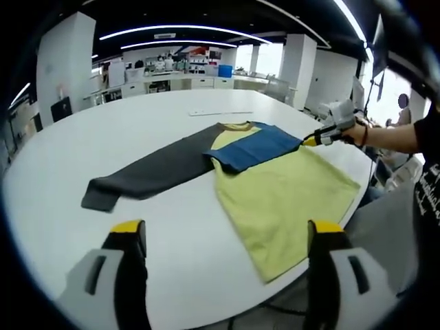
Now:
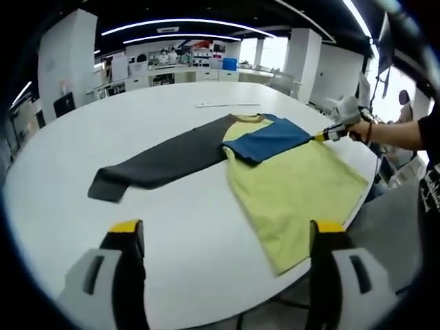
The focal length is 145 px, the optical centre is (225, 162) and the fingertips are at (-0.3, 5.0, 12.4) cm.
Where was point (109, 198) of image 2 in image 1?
[102, 208]
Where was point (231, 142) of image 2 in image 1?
[215, 151]
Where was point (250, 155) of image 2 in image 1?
[231, 163]
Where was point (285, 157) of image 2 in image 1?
[274, 165]
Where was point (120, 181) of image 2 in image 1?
[112, 192]
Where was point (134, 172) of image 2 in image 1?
[125, 182]
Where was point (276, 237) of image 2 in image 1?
[263, 246]
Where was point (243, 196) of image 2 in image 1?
[229, 206]
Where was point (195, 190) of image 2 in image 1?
[183, 200]
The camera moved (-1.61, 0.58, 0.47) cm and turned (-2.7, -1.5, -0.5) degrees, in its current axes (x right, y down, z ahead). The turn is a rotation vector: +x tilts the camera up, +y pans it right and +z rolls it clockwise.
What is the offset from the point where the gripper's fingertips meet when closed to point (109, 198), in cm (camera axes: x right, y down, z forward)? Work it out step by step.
In image 1: (102, 208)
Lens distortion: too large to triangulate
Estimated depth ≈ 19.5 cm
Right of the camera ≈ -21.2 cm
Down from the camera ≈ 6.7 cm
From the fingertips = (right, down, depth) − fingertips = (-21.2, 6.7, 19.5) − (-0.3, 5.0, 12.4) = (-20.9, 1.7, 7.1) cm
Would closing now pinch that exact spot? no
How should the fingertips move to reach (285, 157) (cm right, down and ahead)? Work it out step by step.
In image 1: (274, 165)
Lens distortion: small
With the camera's turn undone = (274, 165) rotated by (2.7, 1.5, 0.5) degrees = (278, 159)
Disparity in x = 278 − 285 = -7 px, too small to triangulate
Estimated depth ≈ 32.2 cm
Right of the camera ≈ 14.2 cm
Down from the camera ≈ -1.0 cm
From the fingertips = (right, down, depth) − fingertips = (14.2, -1.0, 32.2) − (-0.3, 5.0, 12.4) = (14.5, -6.0, 19.8) cm
Would closing now pinch that exact spot? no
